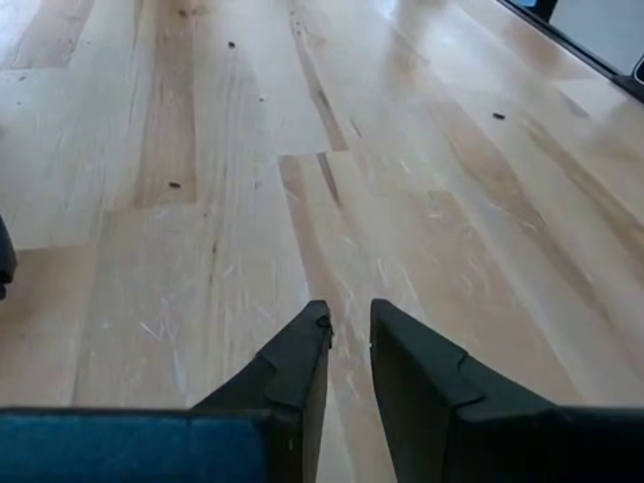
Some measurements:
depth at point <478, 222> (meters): 0.219
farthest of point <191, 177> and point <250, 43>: point <250, 43>
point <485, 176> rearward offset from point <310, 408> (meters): 0.185
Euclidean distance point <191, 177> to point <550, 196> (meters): 0.193
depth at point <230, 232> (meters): 0.202
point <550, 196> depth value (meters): 0.237
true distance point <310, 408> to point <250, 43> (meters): 0.349
